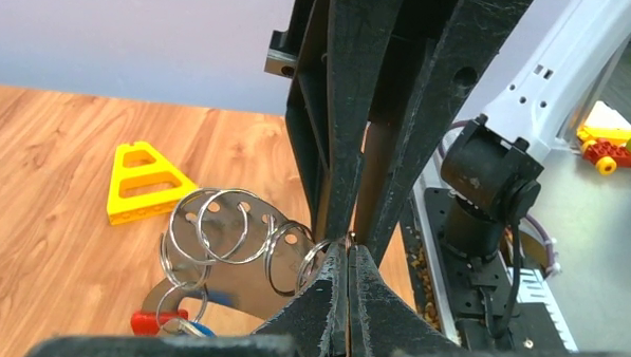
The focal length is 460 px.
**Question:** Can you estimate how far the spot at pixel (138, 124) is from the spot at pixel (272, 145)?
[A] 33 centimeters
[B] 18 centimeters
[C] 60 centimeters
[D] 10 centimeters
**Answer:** B

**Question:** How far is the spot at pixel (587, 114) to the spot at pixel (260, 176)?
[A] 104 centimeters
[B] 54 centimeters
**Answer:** B

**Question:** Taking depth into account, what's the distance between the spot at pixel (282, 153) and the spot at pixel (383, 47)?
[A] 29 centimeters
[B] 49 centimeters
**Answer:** B

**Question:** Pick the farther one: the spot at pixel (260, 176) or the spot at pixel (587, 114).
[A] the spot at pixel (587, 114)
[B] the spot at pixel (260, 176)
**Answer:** A

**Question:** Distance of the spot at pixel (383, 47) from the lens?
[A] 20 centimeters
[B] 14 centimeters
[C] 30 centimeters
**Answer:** B

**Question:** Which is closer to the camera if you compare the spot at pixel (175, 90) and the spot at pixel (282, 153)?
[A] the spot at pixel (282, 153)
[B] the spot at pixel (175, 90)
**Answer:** A

